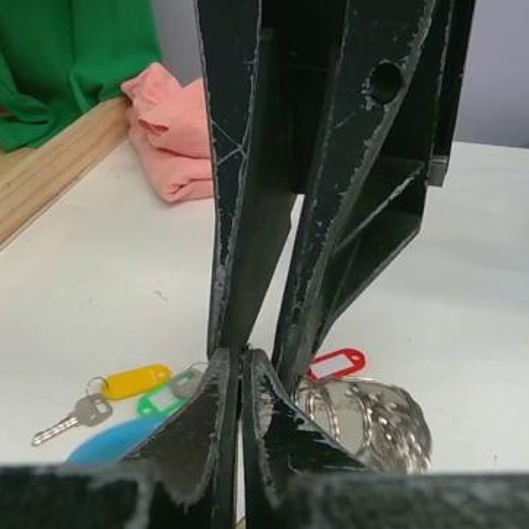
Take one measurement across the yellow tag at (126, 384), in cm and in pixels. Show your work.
True size ≈ 4.9 cm
Opposite edges: (101, 391), (172, 373)
Size in pixels = sqrt((172 - 101)^2 + (391 - 373)^2) = 73 px
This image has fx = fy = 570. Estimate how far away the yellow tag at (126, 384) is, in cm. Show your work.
Depth = focal length * true size / size in pixels = 570 * 4.9 / 73 = 38.3 cm
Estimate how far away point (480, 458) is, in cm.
33.4
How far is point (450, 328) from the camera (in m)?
0.424
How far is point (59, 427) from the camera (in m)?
0.365
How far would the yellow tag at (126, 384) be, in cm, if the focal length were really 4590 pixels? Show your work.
Depth = focal length * true size / size in pixels = 4590 * 4.9 / 73 = 308.1 cm
